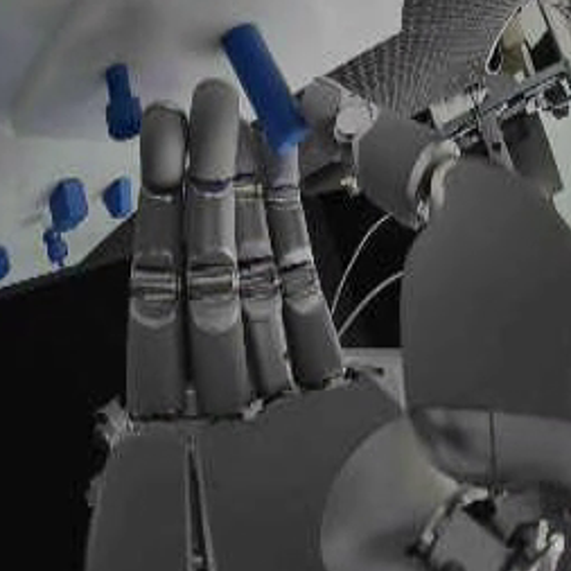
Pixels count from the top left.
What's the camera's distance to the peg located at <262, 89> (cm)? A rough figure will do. Depth: 10 centimetres.
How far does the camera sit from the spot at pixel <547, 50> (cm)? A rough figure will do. It's about 77 centimetres away.
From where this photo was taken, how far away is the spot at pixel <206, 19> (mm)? That's 91 millimetres.
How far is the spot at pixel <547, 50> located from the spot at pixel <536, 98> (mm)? 200 millimetres
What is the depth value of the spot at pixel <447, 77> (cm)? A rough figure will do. About 35 centimetres from the camera.
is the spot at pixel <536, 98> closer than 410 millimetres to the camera No.
